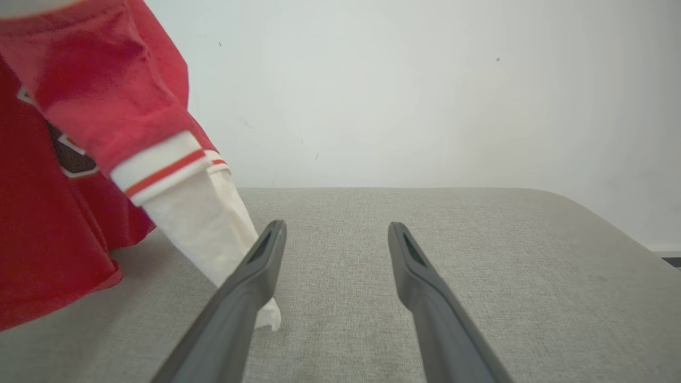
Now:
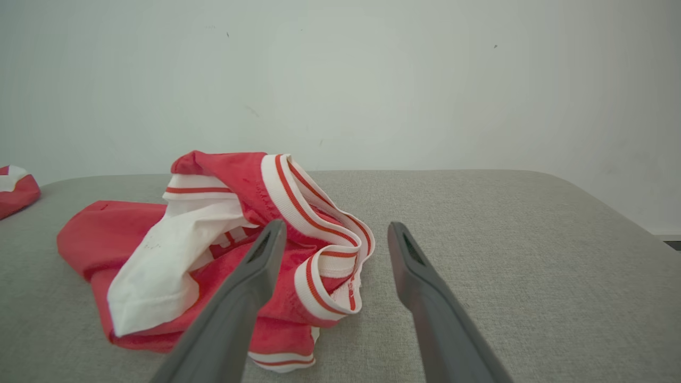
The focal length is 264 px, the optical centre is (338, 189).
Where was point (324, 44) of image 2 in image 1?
[320, 56]
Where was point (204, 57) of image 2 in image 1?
[194, 68]
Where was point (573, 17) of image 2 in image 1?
[576, 30]
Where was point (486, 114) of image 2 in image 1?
[487, 128]
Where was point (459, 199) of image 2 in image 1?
[463, 224]
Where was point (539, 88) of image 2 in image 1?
[541, 101]
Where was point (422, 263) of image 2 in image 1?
on the gripper
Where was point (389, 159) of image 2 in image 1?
[387, 173]
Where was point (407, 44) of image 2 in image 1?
[405, 56]
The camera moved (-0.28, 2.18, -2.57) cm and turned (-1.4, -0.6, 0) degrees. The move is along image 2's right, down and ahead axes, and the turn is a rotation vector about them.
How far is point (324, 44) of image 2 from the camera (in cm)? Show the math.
Same point in image 1: (320, 56)
Lens distortion: small
With the camera's turn undone = (320, 56) rotated by (1.4, 0.6, 0) degrees = (323, 48)
Shift in y = 48 - 44 = 4 px, too small to triangulate
Estimated depth ~ 55.0 cm
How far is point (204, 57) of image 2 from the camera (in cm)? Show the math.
Same point in image 1: (194, 68)
Lens distortion: small
With the camera's turn undone = (194, 68) rotated by (1.4, 0.6, 0) degrees = (196, 61)
Shift in x = 196 - 204 = -8 px, too small to triangulate
Estimated depth ~ 58.1 cm
